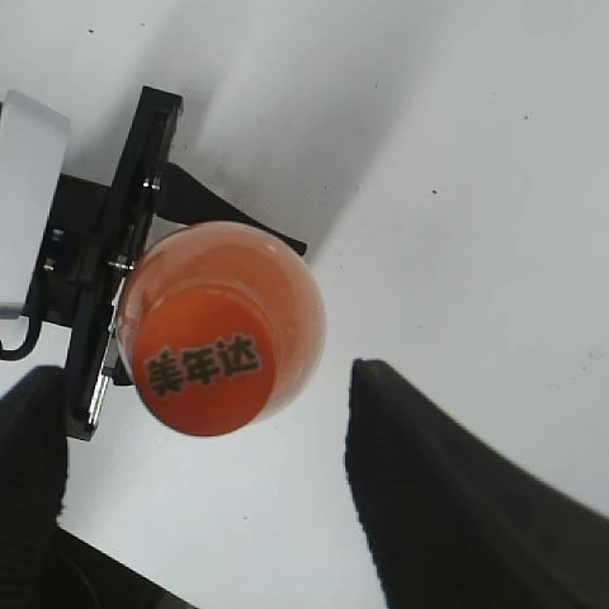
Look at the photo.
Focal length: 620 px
fingertips—the orange cap near 204,362 distance? [centimeters] Number only.
1.3
